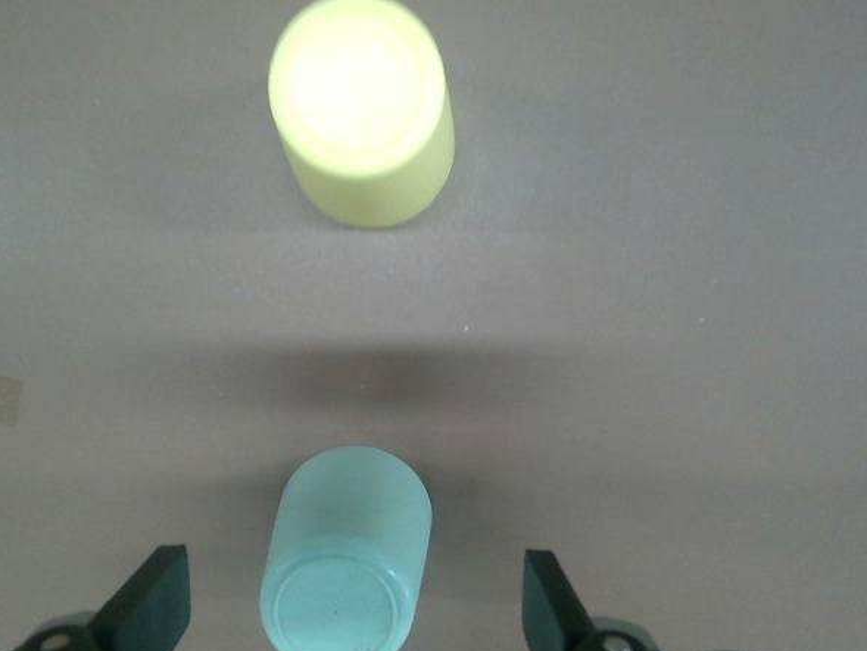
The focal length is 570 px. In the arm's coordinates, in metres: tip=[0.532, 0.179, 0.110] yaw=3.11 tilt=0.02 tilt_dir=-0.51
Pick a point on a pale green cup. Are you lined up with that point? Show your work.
Pale green cup: pixel (348, 578)
Going straight down, the gripper lands at: (378, 464)
Gap right in the picture ~ -0.007 m
Gap up in the picture ~ -0.022 m
Picture right, in the arm's axes = (cos(yaw), sin(yaw)) = (cos(3.11), sin(3.11)) = (-1.000, 0.032)
Picture up, in the arm's axes = (-sin(yaw), cos(yaw)) = (-0.032, -1.000)
Move = gap right * picture right + gap up * picture up = -0.007 * (-1.000, 0.032) + (-0.022) * (-0.032, -1.000) = (0.008, 0.022) m
Goal = tip + move = (0.532, 0.179) + (0.008, 0.022) = (0.540, 0.201) m
Distance to move = sqrt(0.008**2 + 0.022**2) = 0.023 m
Lined up (within 0.02 m)? 0.023 >= 0.02, so no
